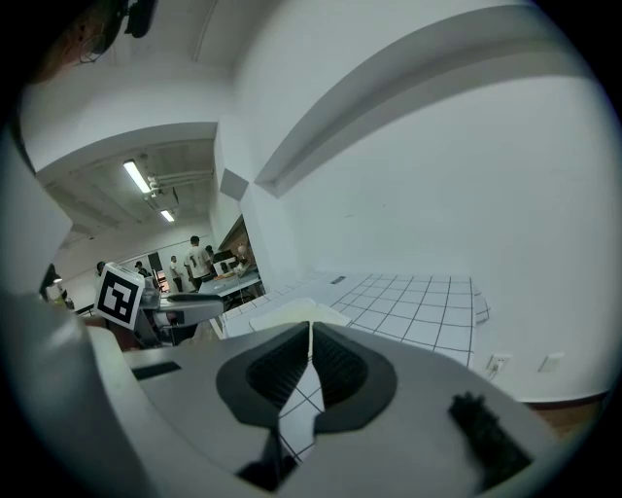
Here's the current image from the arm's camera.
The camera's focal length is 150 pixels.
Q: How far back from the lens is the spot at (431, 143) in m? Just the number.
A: 0.33
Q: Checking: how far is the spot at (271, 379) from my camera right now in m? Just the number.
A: 0.06
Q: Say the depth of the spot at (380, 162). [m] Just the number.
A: 0.47
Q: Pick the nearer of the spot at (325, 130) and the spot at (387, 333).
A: spot at (387, 333)
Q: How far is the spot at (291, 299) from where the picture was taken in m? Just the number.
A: 0.60
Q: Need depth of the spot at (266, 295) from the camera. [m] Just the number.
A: 0.71
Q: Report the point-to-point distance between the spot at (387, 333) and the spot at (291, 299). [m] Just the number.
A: 0.41
